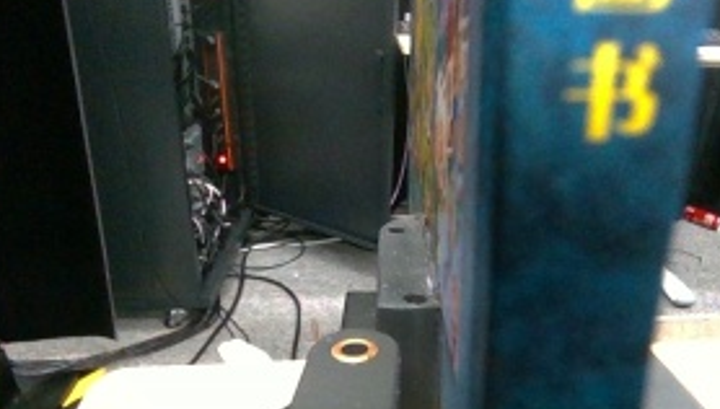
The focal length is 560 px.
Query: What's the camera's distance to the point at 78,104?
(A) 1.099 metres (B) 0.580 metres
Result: (A)
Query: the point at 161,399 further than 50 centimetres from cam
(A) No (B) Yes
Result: (A)
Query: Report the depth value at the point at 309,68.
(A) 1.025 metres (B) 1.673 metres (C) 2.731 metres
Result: (B)
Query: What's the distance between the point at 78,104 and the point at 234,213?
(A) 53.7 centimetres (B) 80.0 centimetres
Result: (B)
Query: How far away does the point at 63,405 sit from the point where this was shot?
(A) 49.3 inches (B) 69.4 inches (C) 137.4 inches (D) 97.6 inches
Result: (A)
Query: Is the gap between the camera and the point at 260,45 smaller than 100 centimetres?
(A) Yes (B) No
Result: (B)
